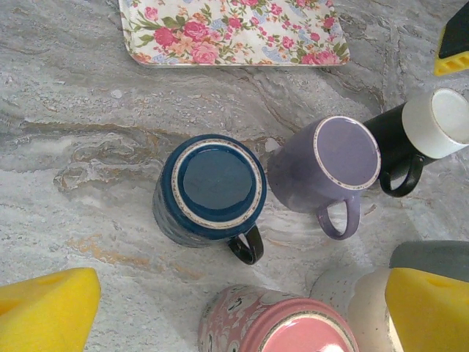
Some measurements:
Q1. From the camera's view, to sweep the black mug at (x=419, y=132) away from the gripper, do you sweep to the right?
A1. Yes

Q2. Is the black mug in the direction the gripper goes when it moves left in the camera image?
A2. No

